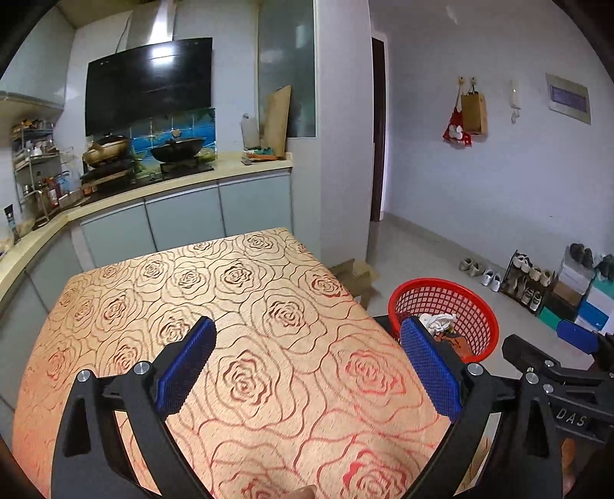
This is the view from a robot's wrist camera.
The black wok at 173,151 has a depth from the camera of 95 centimetres.
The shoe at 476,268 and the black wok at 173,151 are 218 centimetres apart.
